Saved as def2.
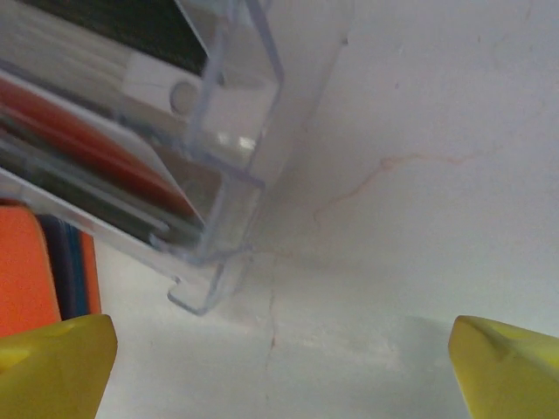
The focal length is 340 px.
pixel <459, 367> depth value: 0.091 meters
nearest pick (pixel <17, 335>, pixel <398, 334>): pixel <17, 335>
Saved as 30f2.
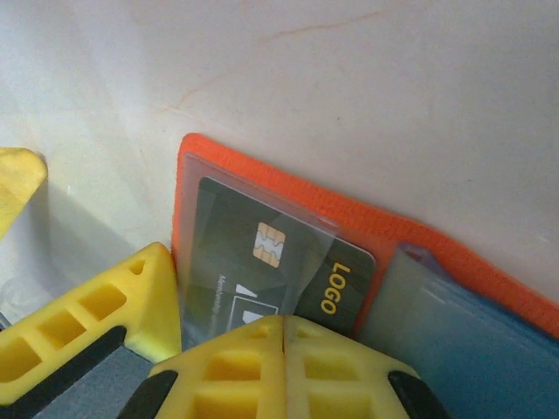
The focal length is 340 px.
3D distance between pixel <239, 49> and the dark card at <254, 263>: 0.059 meters
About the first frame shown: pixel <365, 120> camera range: 0.109 meters
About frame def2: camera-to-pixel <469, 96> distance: 0.102 meters
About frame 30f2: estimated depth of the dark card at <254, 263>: 0.101 meters
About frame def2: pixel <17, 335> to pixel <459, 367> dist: 0.110 meters
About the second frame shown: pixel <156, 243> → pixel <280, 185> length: 0.052 meters
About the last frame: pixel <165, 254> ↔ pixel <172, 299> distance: 0.015 meters
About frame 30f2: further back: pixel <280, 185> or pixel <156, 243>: pixel <156, 243>
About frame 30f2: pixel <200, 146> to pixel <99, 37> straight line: 0.058 meters
